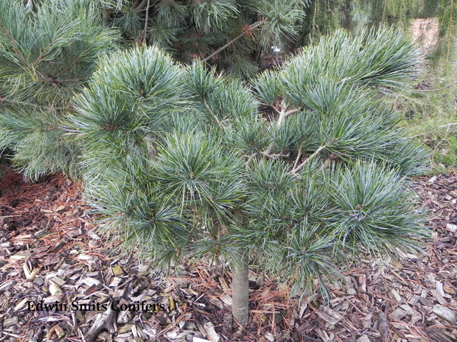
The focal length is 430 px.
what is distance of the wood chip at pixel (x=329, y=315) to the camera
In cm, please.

99.9 cm.

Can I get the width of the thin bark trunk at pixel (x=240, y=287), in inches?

1.4 in.

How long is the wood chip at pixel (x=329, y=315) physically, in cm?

6.0 cm.

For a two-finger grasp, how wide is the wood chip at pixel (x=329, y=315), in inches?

1.2 in.

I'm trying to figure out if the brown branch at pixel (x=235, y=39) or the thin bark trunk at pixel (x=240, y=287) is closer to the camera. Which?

The thin bark trunk.

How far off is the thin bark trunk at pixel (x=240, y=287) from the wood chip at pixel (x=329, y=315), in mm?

236 mm.

